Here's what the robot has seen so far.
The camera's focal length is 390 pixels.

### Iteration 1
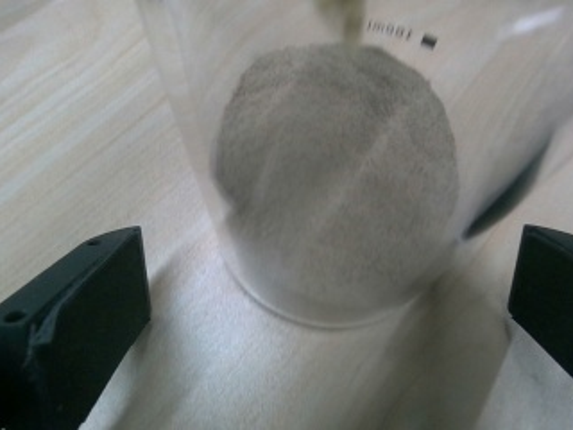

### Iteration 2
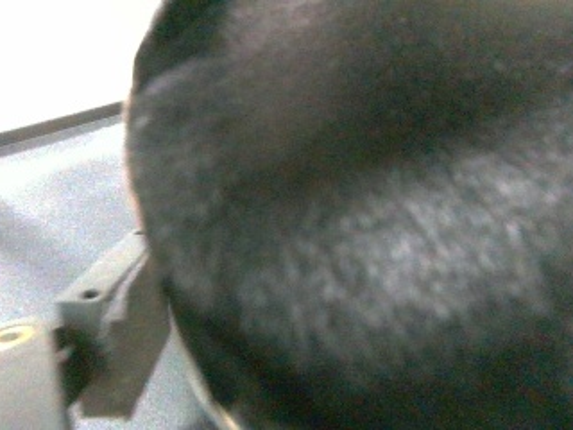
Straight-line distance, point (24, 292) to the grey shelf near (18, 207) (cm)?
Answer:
From point (24, 292) to the grey shelf near (18, 207) it is 3.6 cm.
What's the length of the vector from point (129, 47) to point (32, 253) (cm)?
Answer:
In the real scene, point (129, 47) and point (32, 253) are separated by 12.3 cm, point to point.
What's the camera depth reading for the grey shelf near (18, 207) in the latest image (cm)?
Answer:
Seen from the camera, the grey shelf near (18, 207) in the latest image lies at a depth of 14.3 cm.
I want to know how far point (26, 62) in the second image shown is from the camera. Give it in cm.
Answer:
The scene depth at point (26, 62) in the second image shown is 19.2 cm.
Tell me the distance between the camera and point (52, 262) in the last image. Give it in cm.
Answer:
The camera's distance to point (52, 262) in the last image comes out to 13.2 cm.
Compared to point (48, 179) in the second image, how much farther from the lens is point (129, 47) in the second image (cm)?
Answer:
The range offset of point (129, 47) in the second image beyond point (48, 179) in the second image is 5.3 cm.
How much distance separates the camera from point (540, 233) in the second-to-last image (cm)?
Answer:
Along the camera's viewing axis, point (540, 233) in the second-to-last image is 7.9 cm out.
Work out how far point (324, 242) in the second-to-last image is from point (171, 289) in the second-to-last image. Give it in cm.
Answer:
In the real scene, point (324, 242) in the second-to-last image and point (171, 289) in the second-to-last image are separated by 4.4 cm, point to point.
